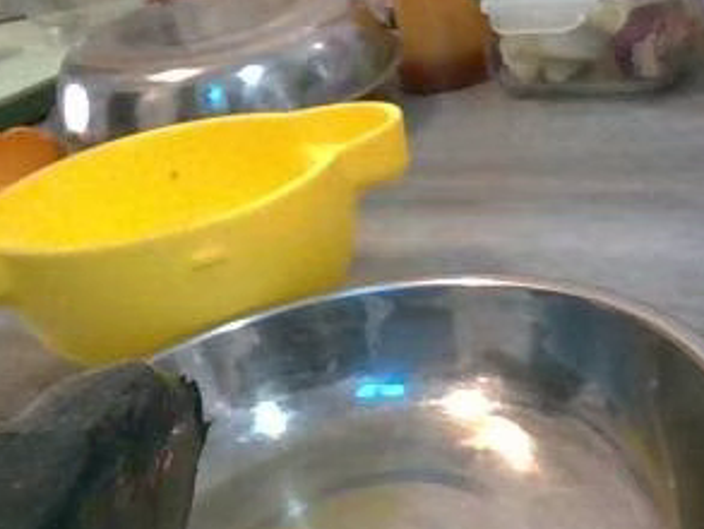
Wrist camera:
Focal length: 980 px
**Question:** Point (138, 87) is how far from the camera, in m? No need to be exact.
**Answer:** 0.47 m

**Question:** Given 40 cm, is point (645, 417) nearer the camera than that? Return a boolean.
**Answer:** true

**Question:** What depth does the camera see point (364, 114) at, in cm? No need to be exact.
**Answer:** 32 cm

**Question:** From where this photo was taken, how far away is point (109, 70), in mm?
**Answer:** 491 mm

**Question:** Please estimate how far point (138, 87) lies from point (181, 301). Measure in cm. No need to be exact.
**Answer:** 24 cm

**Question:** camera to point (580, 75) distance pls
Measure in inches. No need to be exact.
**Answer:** 19 in

